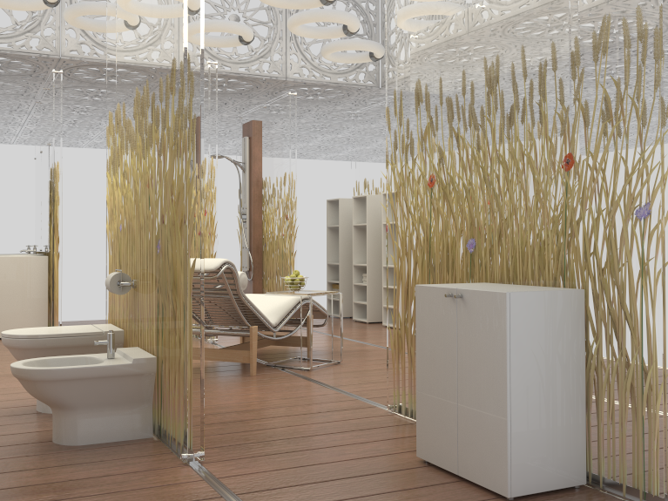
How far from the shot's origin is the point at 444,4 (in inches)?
144

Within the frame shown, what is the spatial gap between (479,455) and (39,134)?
7162 millimetres

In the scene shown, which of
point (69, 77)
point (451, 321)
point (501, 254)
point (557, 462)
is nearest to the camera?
point (557, 462)

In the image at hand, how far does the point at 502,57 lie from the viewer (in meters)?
3.27

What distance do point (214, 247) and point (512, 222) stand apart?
4321mm

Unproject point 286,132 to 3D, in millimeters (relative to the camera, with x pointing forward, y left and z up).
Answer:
(8633, 538, 1320)

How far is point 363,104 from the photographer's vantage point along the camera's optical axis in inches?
409

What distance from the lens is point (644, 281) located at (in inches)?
103

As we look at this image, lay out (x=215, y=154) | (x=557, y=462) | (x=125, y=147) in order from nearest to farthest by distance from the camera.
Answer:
(x=557, y=462), (x=125, y=147), (x=215, y=154)

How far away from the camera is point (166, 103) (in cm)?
340

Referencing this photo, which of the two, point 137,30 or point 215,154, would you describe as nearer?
point 137,30

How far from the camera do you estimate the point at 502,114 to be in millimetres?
3271

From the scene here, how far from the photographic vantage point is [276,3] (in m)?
6.70

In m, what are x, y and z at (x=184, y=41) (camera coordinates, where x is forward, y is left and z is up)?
(3.15, 0.62, 0.86)

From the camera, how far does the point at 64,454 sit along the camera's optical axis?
3.33 metres

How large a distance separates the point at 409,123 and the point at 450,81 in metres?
0.39

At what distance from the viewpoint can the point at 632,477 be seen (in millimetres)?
2672

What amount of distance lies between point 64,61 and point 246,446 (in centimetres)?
574

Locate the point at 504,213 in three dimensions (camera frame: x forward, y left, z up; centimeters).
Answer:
(327, -72, 16)

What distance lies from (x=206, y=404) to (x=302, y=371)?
124 centimetres

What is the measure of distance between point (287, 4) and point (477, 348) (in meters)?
4.75

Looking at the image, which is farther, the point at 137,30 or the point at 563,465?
the point at 137,30

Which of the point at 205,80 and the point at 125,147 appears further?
the point at 205,80
